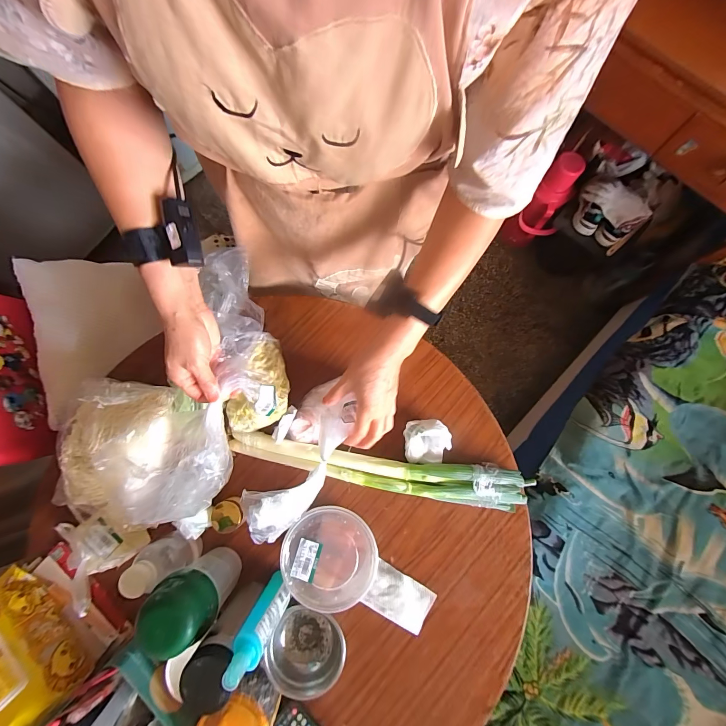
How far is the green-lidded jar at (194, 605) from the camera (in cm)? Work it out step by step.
Edge pixels: (141, 650), (237, 553)
Physical span ≈ 19.5 cm
Span in the image = √((237 − 141)² + (650 − 553)²) = 136 px
Focal length ≈ 330 px
Distance = focal length × physical span / span in the image = 330 × 19.5 / 136 = 47.3 cm
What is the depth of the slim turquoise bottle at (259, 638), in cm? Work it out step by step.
Edge pixels: (281, 577), (225, 691)
Physical span ≈ 17.4 cm
Span in the image = √((281 − 225)² + (691 − 577)²) = 127 px
Distance = focal length × physical span / span in the image = 330 × 17.4 / 127 = 45.2 cm
